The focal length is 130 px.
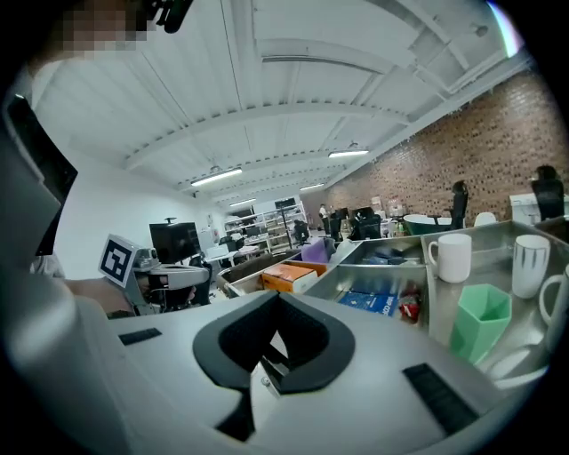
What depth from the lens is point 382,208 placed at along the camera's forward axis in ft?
11.212

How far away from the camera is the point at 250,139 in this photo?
7.554 ft

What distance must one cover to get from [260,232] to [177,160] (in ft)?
12.656

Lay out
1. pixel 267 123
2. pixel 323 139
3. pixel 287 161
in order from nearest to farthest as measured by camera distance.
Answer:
pixel 267 123
pixel 323 139
pixel 287 161

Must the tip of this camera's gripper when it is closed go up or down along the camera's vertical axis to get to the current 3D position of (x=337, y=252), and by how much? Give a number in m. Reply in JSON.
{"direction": "down", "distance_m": 0.041}

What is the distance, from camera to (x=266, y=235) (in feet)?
17.731

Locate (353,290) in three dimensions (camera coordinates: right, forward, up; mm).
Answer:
(184, 294, -163)

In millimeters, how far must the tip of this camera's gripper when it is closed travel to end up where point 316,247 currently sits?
412

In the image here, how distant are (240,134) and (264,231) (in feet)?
12.663

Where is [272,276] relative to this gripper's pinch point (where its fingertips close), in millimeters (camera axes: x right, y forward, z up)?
(-16, 269, -97)

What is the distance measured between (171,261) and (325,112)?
3.466 metres

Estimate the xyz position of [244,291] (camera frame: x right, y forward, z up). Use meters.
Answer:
(-0.109, 0.382, -0.202)

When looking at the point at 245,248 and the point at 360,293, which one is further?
the point at 245,248

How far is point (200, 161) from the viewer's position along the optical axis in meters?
2.460

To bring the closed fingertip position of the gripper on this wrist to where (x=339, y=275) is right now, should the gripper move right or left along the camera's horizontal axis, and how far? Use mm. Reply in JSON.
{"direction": "right", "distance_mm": 160}

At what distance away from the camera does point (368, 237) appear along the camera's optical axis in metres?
2.035

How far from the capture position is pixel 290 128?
2205 mm

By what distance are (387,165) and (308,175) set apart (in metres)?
2.528

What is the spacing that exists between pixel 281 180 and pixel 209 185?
92.22 inches

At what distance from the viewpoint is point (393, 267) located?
0.221m

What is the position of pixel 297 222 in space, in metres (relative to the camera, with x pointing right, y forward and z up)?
(0.648, 5.099, 0.108)

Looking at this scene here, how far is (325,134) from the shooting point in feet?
8.451

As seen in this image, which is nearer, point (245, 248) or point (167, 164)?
point (167, 164)

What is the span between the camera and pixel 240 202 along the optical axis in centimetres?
476.8

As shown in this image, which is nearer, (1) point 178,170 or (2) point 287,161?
(1) point 178,170

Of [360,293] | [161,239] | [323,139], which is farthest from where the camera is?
[323,139]

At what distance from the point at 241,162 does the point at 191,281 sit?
3.405 meters
